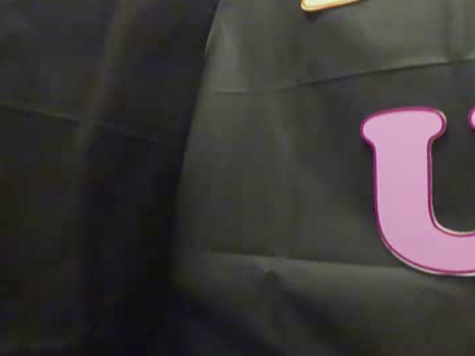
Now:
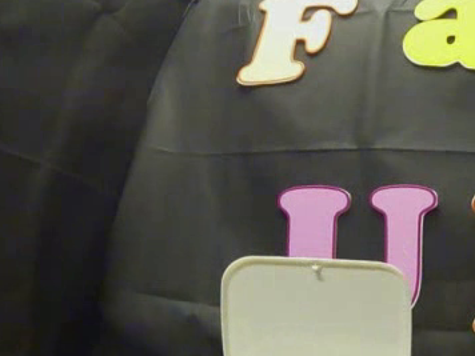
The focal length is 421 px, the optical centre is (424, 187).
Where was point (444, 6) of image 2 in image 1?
out of view
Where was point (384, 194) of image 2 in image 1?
out of view
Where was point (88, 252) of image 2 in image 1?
[149, 211]
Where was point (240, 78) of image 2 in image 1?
[305, 3]
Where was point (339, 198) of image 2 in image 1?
[432, 120]
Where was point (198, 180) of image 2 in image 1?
[268, 119]
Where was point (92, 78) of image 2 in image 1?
[133, 23]
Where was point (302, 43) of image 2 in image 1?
out of view
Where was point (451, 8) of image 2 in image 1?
out of view
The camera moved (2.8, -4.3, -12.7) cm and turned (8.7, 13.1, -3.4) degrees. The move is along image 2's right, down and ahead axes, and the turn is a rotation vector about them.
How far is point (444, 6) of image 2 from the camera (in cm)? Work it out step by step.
Same point in image 1: out of view, so can't triangulate
Depth by eye: about 89.9 cm
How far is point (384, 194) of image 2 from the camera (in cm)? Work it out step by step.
Same point in image 1: out of view, so can't triangulate
Depth by eye: about 78.8 cm
